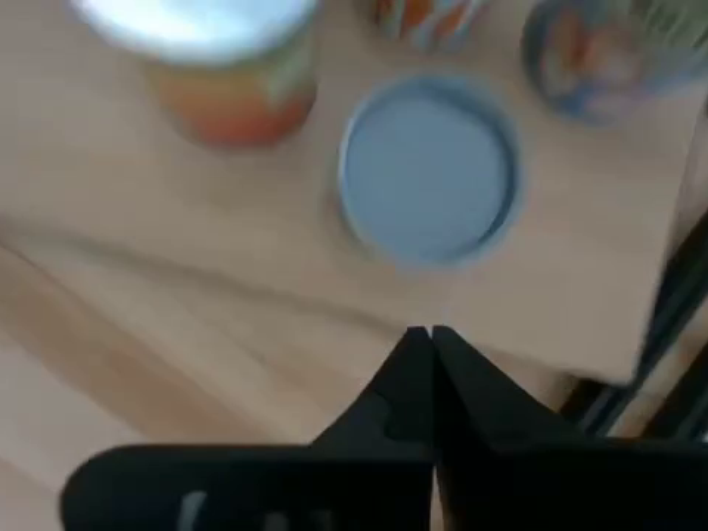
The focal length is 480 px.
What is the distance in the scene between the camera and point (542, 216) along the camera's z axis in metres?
0.233

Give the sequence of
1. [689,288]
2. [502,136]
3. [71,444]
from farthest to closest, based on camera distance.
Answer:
[689,288], [71,444], [502,136]

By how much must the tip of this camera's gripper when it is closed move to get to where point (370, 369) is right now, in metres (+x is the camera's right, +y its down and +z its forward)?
(-0.006, 0.038, 0.155)

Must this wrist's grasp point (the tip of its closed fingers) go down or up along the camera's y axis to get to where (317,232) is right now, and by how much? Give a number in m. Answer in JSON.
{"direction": "up", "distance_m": 0.034}

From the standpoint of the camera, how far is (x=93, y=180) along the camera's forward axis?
0.201 metres

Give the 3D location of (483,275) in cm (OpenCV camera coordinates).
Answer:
(6.2, 0.5, 22.7)

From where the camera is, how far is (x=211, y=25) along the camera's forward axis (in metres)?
0.118

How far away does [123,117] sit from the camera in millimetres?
203

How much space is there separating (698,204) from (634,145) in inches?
3.50

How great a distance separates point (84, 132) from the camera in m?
0.200

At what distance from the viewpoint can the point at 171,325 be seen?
0.247 meters

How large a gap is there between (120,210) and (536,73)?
0.198m

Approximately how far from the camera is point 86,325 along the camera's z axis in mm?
241

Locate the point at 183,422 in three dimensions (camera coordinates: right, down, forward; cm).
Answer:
(-8.7, 8.0, 24.7)

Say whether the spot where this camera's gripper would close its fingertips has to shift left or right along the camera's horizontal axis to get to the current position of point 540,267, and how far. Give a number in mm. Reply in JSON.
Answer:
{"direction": "right", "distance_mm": 77}

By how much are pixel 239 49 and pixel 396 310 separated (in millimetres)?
133

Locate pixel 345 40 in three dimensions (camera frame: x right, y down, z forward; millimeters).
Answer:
(-4, -102, 218)

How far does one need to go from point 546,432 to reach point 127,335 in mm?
231

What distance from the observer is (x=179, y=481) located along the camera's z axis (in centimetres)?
3.5

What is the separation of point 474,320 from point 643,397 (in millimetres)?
146

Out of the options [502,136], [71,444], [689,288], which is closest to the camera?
[502,136]

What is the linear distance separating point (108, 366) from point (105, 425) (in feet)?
0.096

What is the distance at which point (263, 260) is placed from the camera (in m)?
0.211

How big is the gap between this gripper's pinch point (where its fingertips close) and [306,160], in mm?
130

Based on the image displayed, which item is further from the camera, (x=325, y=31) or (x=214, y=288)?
(x=214, y=288)

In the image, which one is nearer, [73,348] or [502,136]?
[502,136]

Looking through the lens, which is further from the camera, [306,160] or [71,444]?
[71,444]
